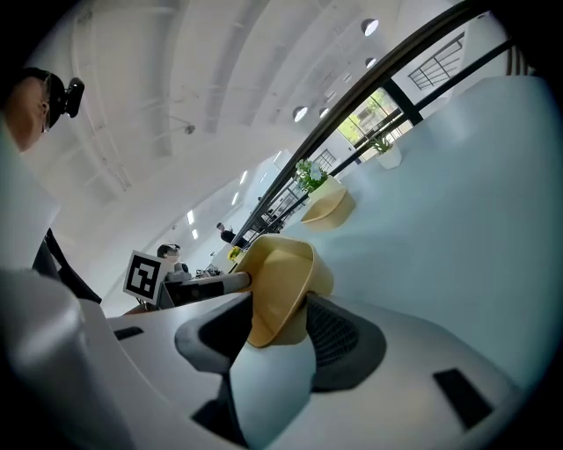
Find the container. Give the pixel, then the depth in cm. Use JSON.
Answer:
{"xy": [279, 281], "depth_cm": 15.3}

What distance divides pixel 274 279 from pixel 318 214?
1.101ft

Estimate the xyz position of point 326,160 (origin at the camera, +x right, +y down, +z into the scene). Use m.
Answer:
(2.283, -3.268, 5.883)

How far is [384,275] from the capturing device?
0.410 ft

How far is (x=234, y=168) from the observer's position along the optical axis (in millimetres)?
3148

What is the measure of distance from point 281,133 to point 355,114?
129.63 inches

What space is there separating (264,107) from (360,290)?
523.0 centimetres

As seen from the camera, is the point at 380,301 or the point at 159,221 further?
the point at 159,221

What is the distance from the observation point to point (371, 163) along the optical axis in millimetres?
392

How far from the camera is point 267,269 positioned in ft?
0.58

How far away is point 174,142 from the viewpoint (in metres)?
2.20

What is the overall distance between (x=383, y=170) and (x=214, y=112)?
13.086 feet

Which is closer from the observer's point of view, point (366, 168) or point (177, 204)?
point (366, 168)

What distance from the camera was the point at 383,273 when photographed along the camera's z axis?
0.419 feet

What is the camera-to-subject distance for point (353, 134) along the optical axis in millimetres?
4737

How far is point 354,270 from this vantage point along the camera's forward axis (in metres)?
0.17

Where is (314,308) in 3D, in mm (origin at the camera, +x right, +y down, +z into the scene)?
(23, 53, 78)
